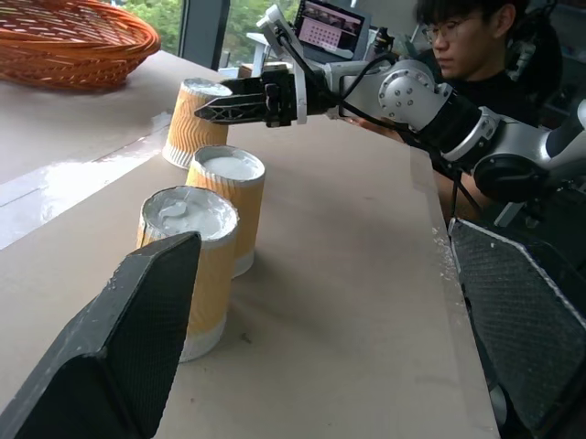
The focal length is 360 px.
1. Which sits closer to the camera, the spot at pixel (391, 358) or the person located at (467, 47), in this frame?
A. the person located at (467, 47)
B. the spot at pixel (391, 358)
B
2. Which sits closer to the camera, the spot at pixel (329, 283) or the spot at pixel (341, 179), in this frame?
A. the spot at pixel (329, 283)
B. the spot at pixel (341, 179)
A
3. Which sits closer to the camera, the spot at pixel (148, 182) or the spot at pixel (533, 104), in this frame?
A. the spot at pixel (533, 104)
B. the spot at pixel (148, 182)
B
